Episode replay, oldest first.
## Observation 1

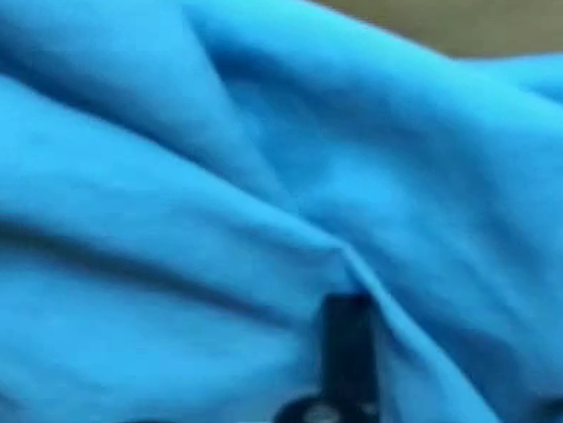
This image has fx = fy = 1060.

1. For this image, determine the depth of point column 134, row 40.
I'd estimate 0.141 meters.
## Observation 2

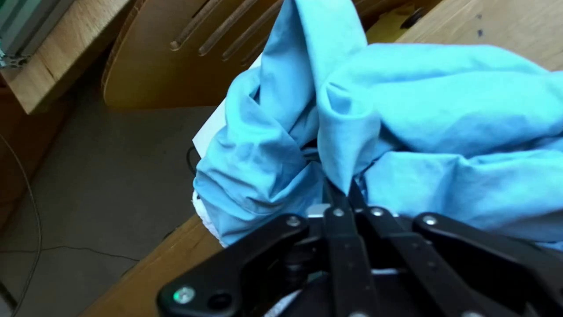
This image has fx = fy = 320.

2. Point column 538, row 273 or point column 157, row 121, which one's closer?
I'd say point column 538, row 273.
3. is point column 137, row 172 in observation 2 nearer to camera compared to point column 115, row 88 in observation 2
No
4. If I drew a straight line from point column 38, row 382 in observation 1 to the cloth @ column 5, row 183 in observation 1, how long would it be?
Straight line: 0.043 meters.
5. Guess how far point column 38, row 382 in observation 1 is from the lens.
Roughly 0.172 meters.
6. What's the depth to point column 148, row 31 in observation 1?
Its depth is about 0.141 meters.
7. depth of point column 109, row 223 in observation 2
About 1.559 meters.
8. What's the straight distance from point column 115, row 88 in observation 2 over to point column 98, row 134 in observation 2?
Close to 1.243 meters.
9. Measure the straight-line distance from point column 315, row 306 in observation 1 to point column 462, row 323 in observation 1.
It comes to 0.022 meters.
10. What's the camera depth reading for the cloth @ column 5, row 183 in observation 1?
About 0.143 meters.
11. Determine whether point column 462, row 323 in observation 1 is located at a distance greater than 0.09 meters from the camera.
Yes
